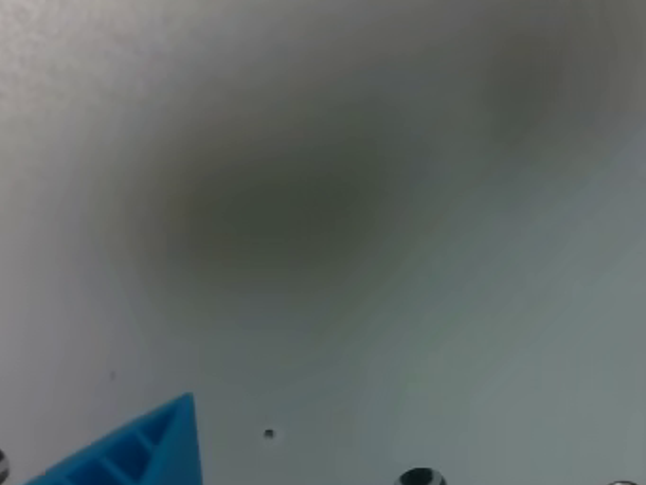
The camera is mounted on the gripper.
So how far away from us is the spot at [410, 118] in this picture? (Unit: m)
0.343 m
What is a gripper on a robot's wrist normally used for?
Grasping and holding things
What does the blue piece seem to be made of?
It seems to be made of plastic.
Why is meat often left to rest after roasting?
Resting helps the meat keep its juices when it is cut.
Distance of the spot at pixel [114, 396] from the lens? (Unit: m)
0.374 m
What's the range from the camera to the spot at pixel [266, 184]? (Unit: m)
0.349 m
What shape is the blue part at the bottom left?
It looks roughly triangular, with a pointed tip at the top.
How far away from the viewer does the spot at pixel [262, 330] sit? (Unit: m)
0.368 m
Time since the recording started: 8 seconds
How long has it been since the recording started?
It has been 8 seconds since the recording started.
